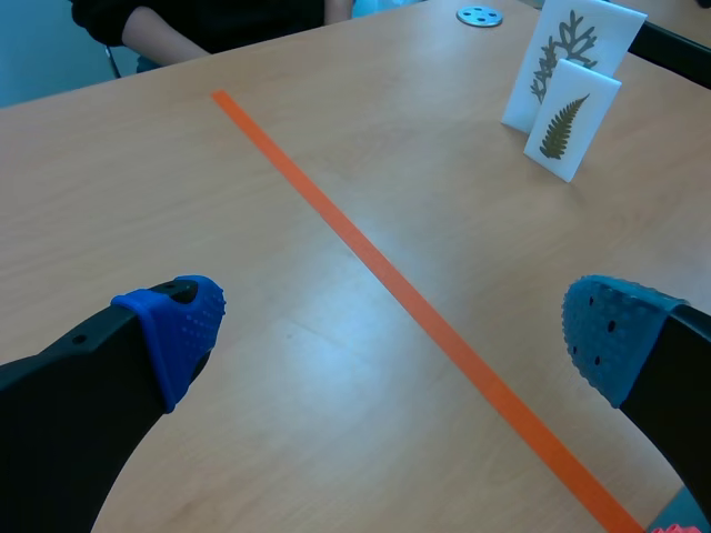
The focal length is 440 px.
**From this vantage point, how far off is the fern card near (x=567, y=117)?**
About 43.6 cm

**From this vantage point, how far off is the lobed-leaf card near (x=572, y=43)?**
About 43.6 cm

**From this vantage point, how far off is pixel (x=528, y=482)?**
About 27.9 cm

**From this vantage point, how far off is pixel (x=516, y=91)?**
About 49.7 cm

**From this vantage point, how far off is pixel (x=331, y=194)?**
About 43.0 cm

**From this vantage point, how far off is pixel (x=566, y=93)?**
About 42.8 cm

